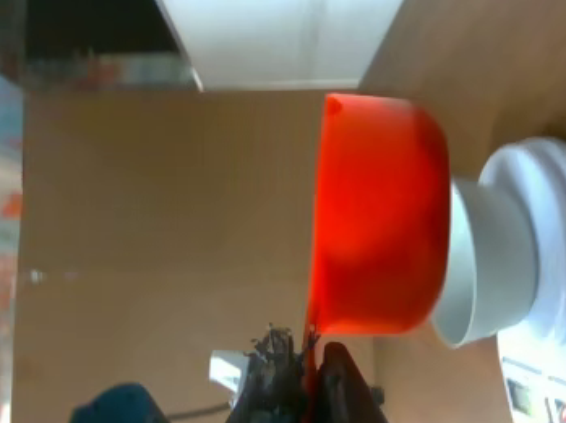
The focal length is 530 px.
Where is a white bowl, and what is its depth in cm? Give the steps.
Position in the image: (485, 302)
Edge pixels: (478, 337), (500, 191)
Size in the image = √((500 − 478)² + (337 − 191)²) = 148 px
True size ≈ 9.5 cm
Depth = focal length × true size / size in the image = 530 × 9.5 / 148 = 34.0 cm
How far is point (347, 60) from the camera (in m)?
1.04
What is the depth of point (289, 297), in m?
1.16
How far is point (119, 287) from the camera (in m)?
1.13
